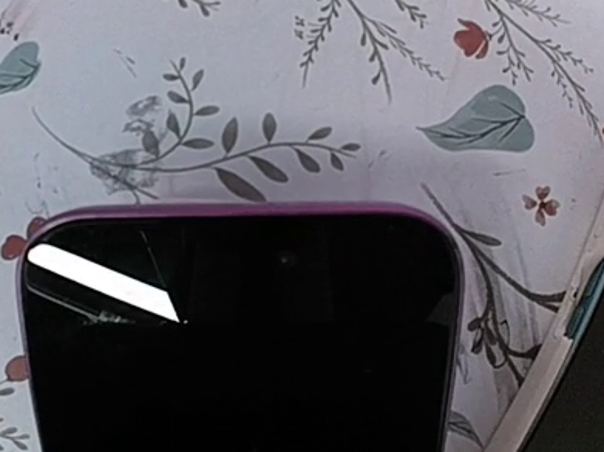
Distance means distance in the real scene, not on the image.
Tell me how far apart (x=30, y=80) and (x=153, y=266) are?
6.8 cm

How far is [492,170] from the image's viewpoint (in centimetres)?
13.4

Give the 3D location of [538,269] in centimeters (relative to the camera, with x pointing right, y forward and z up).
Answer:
(6.4, 13.3, -1.1)

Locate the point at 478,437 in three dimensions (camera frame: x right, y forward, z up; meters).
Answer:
(0.047, 0.126, -0.055)

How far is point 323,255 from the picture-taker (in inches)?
3.83

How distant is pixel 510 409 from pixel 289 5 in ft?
0.398

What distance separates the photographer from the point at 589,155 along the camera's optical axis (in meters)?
0.140

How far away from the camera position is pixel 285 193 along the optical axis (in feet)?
0.413

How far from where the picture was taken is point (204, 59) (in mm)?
127

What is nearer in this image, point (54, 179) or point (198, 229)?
point (198, 229)

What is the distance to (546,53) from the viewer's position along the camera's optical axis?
0.142 m

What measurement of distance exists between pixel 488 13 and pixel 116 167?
0.113 metres

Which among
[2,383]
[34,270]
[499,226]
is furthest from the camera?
[499,226]

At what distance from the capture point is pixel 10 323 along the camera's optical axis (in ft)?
0.372

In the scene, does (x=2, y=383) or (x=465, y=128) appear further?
(x=465, y=128)

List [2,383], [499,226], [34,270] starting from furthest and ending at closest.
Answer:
[499,226] > [2,383] > [34,270]

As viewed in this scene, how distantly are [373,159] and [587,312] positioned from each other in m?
0.069

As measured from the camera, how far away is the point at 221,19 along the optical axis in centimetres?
12.9

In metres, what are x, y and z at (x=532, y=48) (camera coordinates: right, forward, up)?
(0.069, 0.141, 0.052)

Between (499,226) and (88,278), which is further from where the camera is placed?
(499,226)

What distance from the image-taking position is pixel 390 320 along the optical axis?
0.325 ft

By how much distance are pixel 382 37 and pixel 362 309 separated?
7.6 centimetres

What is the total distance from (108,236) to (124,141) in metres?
0.038
